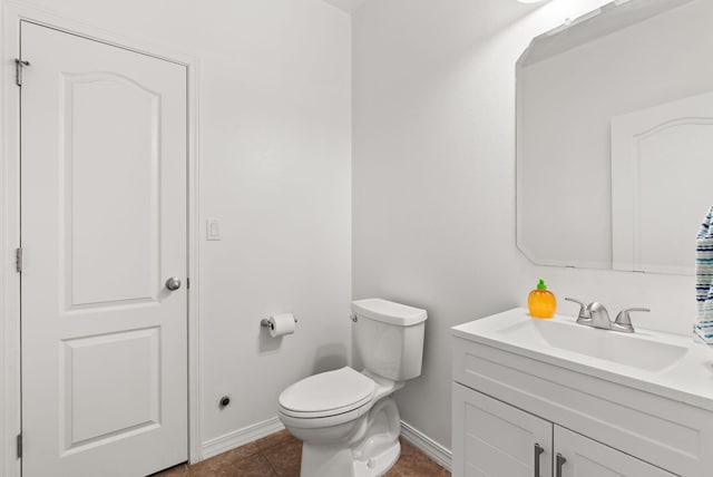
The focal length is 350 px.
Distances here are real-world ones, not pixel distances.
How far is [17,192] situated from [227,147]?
34.1 inches

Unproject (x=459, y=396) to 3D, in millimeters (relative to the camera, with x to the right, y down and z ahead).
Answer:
(349, 534, 1184)

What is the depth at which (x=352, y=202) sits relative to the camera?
2348mm

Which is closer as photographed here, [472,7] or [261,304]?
[472,7]

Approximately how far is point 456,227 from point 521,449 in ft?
3.10

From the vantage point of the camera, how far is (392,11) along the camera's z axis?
2.02 metres

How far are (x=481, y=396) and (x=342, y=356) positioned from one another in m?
1.34

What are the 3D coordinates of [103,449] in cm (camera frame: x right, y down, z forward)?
(-112, 94, 155)

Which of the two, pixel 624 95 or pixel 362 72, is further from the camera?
pixel 362 72

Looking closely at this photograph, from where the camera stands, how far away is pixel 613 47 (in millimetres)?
1181

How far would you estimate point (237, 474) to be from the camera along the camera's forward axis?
5.48ft

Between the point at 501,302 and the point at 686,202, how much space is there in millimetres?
697

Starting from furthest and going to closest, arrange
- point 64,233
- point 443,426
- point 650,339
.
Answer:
point 443,426 > point 64,233 > point 650,339

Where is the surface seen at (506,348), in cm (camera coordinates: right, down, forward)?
(44, 32, 103)

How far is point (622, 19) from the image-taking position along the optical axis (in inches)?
45.4

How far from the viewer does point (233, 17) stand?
187cm

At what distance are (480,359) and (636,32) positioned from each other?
3.83ft

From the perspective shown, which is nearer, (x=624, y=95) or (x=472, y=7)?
(x=624, y=95)

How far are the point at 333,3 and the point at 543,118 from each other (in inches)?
62.9

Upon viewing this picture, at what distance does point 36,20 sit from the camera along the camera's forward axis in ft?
4.60

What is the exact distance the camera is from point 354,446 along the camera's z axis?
1.62 meters

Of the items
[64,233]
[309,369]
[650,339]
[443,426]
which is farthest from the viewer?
[309,369]

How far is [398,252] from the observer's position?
200 centimetres
